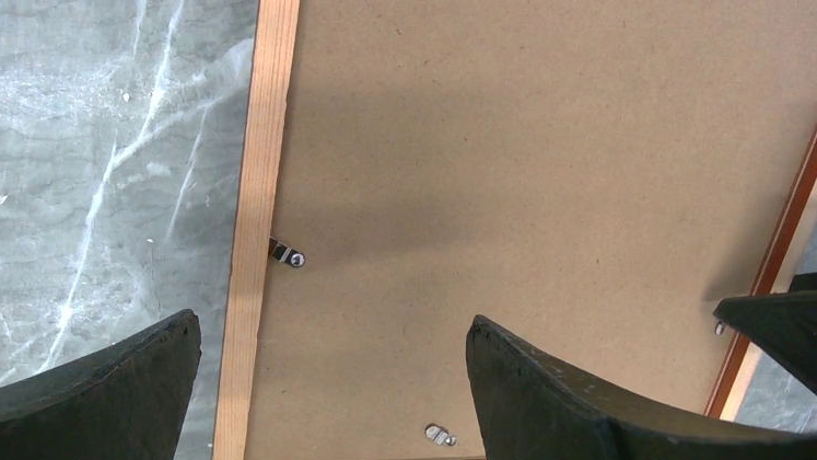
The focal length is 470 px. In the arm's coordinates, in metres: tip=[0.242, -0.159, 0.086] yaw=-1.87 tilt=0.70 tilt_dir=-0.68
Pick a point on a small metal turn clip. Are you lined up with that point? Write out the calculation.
Small metal turn clip: pixel (283, 252)
Going straight down, the gripper lands at: (291, 266)
Gap right in the picture: about -0.003 m
Gap up in the picture: about 0.007 m
Picture right, in the arm's axes = (cos(yaw), sin(yaw)) = (cos(-1.87), sin(-1.87)) = (-0.295, -0.956)
Picture up, in the arm's axes = (-sin(yaw), cos(yaw)) = (0.956, -0.295)
Move = gap right * picture right + gap up * picture up = -0.003 * (-0.295, -0.956) + 0.007 * (0.956, -0.295) = (0.008, 0.001) m
New position = tip + move = (0.242, -0.159) + (0.008, 0.001) = (0.250, -0.158) m
Length of the move = sqrt(0.008^2 + 0.001^2) = 0.008 m
Lined up (within 0.02 m)? 0.008 < 0.02, so yes
